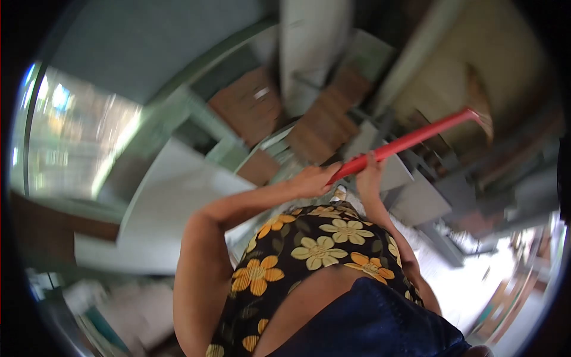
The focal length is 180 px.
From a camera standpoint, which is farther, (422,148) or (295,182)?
(422,148)

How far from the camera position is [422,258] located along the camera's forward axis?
111.5cm

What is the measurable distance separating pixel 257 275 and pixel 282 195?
0.219 m

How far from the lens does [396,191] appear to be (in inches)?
39.54

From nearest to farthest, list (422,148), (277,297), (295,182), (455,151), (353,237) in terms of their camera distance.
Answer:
(277,297) → (353,237) → (295,182) → (455,151) → (422,148)

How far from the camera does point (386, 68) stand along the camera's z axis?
2.295 ft

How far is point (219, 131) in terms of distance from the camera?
104.5 centimetres

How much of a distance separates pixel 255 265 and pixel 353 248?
5.58 inches

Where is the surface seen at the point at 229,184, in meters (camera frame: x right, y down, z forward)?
(-0.298, 0.023, 0.853)

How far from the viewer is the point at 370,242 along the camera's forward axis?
26.1cm

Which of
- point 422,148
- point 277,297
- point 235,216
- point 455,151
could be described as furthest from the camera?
point 422,148

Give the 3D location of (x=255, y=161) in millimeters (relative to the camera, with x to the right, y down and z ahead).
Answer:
(-220, -112, 1121)

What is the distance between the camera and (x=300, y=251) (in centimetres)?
24.1

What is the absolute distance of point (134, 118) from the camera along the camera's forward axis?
60.5 cm

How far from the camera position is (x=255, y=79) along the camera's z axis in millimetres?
876

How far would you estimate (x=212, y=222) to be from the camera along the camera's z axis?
0.315 m

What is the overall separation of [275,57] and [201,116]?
1.639 ft

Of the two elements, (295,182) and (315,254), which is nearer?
(315,254)

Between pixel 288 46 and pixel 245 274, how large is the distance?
0.945 meters

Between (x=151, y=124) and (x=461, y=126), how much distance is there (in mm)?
1488

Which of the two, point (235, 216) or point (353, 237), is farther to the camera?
point (235, 216)

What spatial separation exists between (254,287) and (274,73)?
0.992 metres

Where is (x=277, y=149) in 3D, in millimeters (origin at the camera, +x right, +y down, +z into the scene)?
(-92, -206, 1234)
